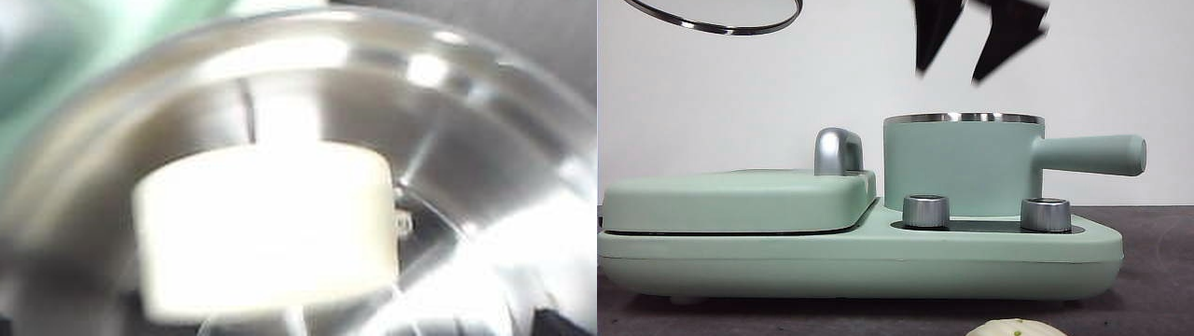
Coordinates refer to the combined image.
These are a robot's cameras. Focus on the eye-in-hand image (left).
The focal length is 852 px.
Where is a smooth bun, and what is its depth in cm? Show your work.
Position in the image: (260, 227)
Opposite edges: (261, 144), (280, 312)
Size in pixels = √((280 - 261)² + (312 - 144)²) = 169 px
Actual size ≈ 3.7 cm
Distance from the camera = focal length × actual size / size in pixels = 852 × 3.7 / 169 = 18.7 cm
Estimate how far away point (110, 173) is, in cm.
18.4
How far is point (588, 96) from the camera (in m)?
0.32
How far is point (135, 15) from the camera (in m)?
0.23
